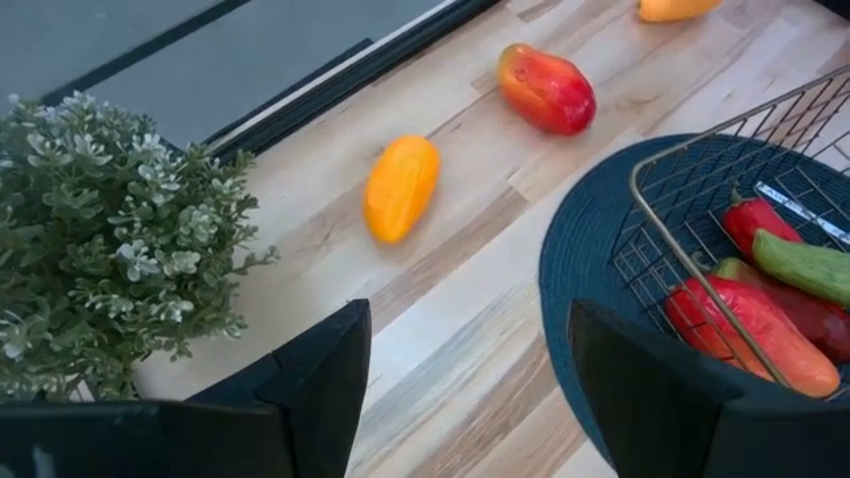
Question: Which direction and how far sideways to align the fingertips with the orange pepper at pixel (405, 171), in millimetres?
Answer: Left by 32 millimetres.

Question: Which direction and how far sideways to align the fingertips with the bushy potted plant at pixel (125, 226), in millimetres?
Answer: Left by 172 millimetres.

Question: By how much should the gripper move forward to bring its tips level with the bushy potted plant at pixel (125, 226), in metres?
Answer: 0.119 metres.

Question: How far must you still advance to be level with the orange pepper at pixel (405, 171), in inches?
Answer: 11.2 inches.

